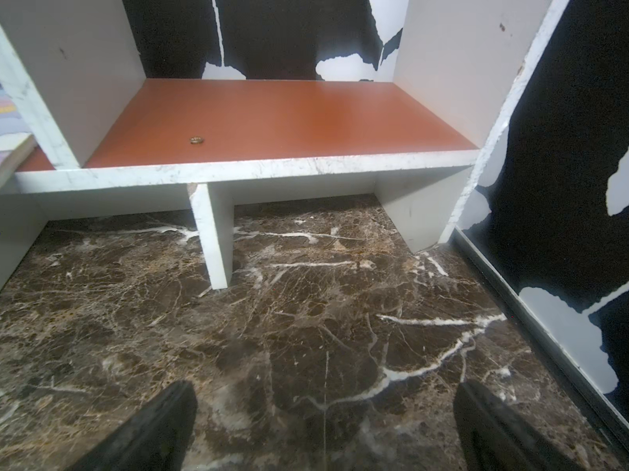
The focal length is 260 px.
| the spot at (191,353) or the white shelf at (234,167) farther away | spot at (191,353) |
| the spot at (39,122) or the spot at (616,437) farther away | spot at (616,437) |
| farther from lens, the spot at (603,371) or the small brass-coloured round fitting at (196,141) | spot at (603,371) |
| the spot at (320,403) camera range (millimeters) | 176 |
